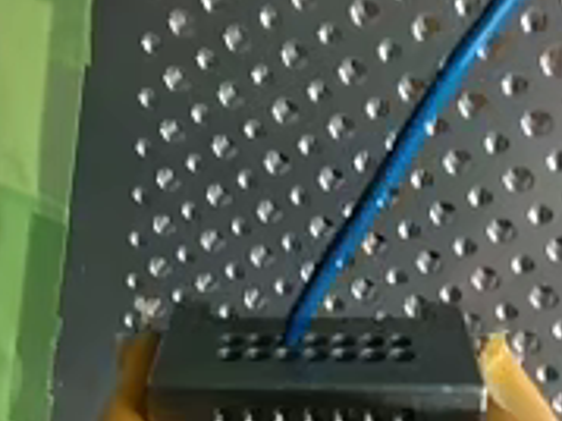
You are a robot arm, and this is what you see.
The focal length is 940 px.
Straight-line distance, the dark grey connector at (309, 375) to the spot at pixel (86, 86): 24.2 centimeters.
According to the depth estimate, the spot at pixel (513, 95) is 29.2 centimeters from the camera.
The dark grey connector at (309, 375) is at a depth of 11.9 centimeters.
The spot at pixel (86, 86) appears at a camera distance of 34.1 centimeters.
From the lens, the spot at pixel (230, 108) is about 32.6 centimeters away.
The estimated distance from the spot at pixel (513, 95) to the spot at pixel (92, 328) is 20.2 centimeters.
